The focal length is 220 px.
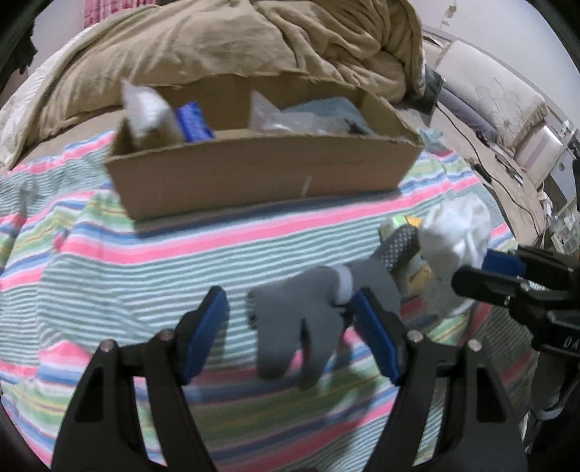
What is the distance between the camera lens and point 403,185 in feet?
0.72

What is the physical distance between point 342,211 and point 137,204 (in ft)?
0.53

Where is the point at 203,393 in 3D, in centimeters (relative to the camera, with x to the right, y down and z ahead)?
(-5.4, 10.1, 10.7)

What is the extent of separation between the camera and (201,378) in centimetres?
11.0

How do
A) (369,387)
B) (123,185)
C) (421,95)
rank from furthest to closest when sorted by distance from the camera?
(421,95)
(369,387)
(123,185)

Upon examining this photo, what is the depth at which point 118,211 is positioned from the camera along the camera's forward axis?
146 mm

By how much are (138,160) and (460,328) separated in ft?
0.93

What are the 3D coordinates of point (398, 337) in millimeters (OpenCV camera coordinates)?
(42, 39, 71)

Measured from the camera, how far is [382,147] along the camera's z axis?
0.487 feet

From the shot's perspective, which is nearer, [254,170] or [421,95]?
[254,170]

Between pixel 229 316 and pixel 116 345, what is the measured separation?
74 millimetres

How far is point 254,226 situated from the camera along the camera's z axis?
0.16 metres

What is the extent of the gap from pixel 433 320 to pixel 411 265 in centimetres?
6.7

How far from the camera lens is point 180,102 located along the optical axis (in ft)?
0.58

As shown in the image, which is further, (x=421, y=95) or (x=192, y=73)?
(x=421, y=95)

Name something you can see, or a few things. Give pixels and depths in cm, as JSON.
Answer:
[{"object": "limp grey glove", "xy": [300, 312], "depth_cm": 11.4}]

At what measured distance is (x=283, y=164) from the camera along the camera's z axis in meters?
0.14

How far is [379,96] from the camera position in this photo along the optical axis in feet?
1.47
